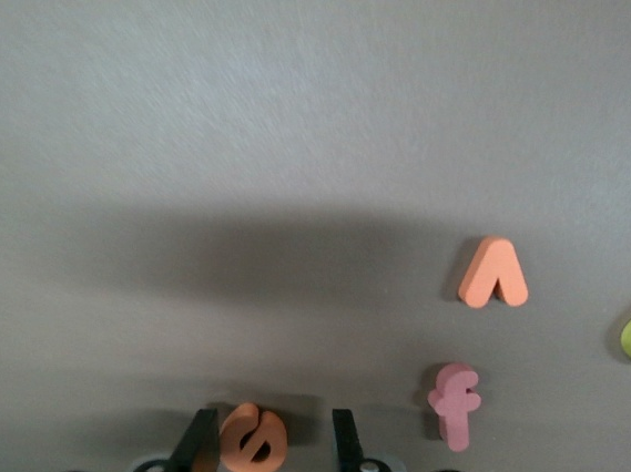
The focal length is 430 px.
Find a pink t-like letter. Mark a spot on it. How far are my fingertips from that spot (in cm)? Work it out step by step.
Where the fingertips would meet: pixel (273, 433), depth ≈ 16.4 cm
Pink t-like letter: pixel (454, 403), depth ≈ 15.7 cm
Ahead = object depth − fingertip depth = 15.7 − 16.4 = -0.7 cm
Right of the fingertips ≈ 6.7 cm
Down from the fingertips ≈ -1.3 cm
Straight-line distance = √(ahead² + right² + down²) = √((-0.7)² + 6.7² + (-1.3)²) = 6.9 cm
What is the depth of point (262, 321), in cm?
15.3
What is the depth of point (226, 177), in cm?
14.1
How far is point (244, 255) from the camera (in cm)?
14.8
